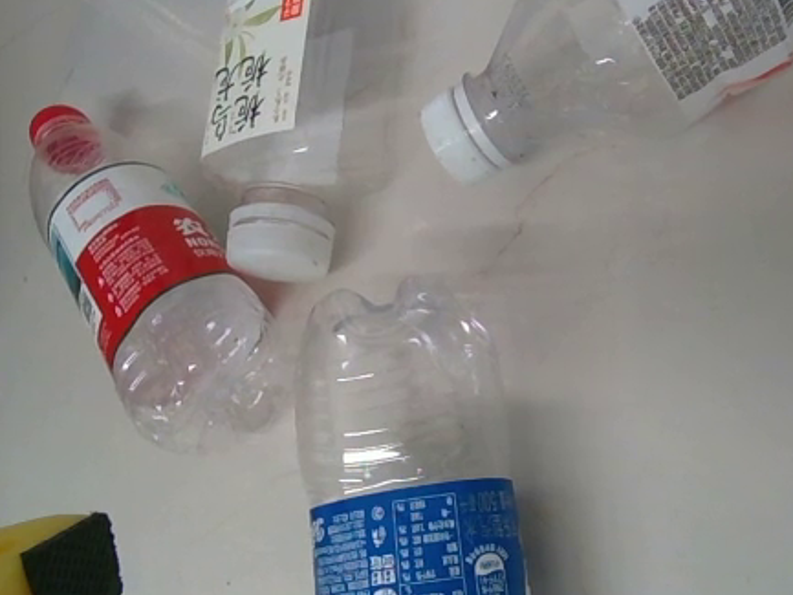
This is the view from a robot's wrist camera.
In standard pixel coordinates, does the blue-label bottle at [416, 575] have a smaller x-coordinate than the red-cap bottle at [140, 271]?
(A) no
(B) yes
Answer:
(A)
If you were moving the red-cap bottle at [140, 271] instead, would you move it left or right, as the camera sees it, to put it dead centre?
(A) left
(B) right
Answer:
(B)
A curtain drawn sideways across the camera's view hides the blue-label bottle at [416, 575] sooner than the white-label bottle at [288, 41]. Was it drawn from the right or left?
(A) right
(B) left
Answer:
(A)
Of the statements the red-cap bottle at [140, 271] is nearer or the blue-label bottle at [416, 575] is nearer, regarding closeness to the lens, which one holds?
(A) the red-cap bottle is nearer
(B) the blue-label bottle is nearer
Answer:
(B)
